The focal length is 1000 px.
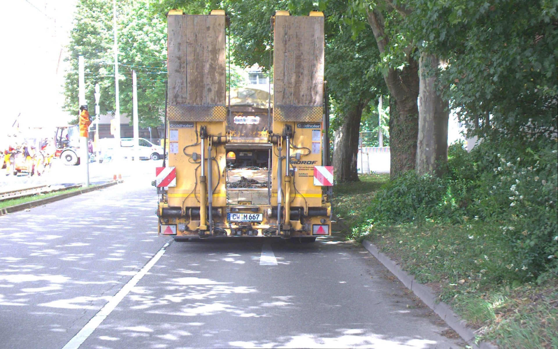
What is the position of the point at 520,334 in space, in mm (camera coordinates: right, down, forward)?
(1609, 1071, 6589)

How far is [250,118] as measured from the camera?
25.1 metres

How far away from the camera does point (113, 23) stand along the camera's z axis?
79.7m

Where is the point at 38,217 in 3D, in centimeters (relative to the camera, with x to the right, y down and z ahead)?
(-509, 98, 2124)

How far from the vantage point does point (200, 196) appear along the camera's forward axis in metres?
14.0

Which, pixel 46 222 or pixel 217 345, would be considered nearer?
pixel 217 345

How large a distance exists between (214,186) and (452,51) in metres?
4.80

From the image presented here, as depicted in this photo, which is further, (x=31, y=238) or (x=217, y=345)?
(x=31, y=238)

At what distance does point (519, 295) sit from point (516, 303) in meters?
0.48

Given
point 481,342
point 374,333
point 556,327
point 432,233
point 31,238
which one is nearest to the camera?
point 556,327

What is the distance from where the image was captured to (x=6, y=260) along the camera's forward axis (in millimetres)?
13249

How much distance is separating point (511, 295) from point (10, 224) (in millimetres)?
13011

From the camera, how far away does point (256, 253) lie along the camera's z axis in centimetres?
1470

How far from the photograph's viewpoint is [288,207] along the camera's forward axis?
1396 cm

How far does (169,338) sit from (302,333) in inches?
44.1

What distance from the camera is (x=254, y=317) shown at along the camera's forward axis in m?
9.10

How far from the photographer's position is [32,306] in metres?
9.51

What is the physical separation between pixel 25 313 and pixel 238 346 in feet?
7.84

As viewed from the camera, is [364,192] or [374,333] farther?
[364,192]

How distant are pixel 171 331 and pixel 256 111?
16804mm

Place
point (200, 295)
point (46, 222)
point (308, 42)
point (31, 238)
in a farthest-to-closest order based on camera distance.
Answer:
point (46, 222), point (31, 238), point (308, 42), point (200, 295)

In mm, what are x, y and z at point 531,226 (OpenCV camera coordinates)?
(2238, 490, 8756)

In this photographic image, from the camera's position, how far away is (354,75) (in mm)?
24307
